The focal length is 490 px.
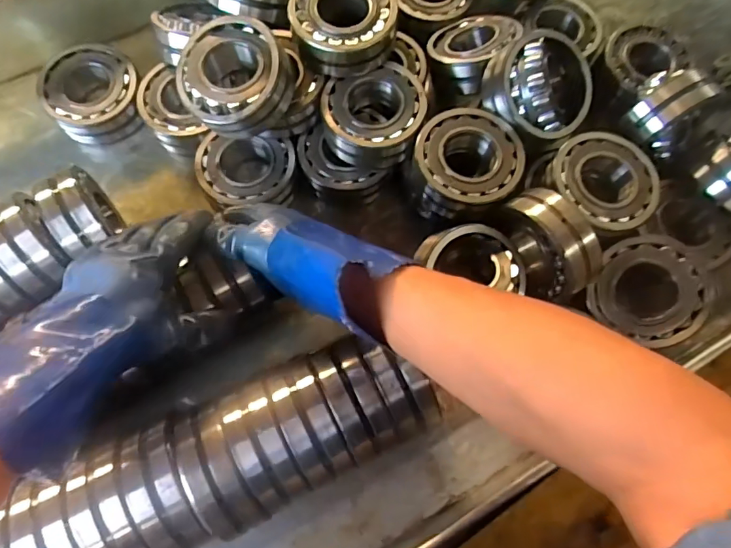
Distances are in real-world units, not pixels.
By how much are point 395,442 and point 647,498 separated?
231 millimetres

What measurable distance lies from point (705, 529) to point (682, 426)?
5.6 cm

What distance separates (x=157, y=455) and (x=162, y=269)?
5.92 inches

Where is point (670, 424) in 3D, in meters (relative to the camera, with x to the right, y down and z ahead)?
(0.143, 0.070, 0.228)

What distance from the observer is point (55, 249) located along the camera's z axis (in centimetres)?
46.8

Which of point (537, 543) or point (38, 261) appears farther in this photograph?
point (537, 543)

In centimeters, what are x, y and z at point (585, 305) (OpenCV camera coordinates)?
(23.8, 3.4, 52.7)

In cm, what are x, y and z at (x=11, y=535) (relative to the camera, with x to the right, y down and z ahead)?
(-26.9, 19.9, 36.9)

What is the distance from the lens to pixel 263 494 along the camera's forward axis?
39.9 cm

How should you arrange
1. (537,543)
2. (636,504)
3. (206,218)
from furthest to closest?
1. (537,543)
2. (206,218)
3. (636,504)

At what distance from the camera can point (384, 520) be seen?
1.544 feet

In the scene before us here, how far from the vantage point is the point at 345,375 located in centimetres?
41.6

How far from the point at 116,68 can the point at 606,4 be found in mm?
686

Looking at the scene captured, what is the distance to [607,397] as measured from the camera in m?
0.243

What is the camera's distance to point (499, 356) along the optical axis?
28.0 cm

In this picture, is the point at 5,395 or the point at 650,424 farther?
the point at 5,395

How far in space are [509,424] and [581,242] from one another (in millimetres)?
242

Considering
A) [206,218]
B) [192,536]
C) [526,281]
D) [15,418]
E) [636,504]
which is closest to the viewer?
[636,504]

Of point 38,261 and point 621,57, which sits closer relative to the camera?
point 38,261

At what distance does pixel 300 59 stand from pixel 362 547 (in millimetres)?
517

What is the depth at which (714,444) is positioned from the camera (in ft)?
0.713

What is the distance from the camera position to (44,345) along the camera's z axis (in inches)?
12.88

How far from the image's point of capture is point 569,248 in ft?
1.533
